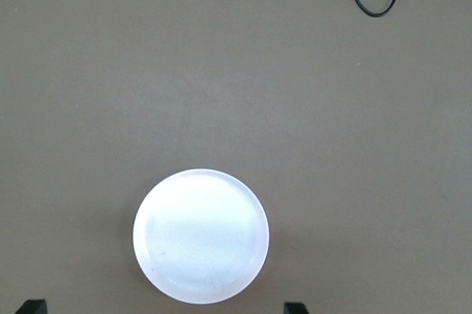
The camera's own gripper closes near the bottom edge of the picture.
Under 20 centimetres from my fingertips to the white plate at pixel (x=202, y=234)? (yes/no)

No.

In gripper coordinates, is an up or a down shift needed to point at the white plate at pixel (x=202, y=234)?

Down.

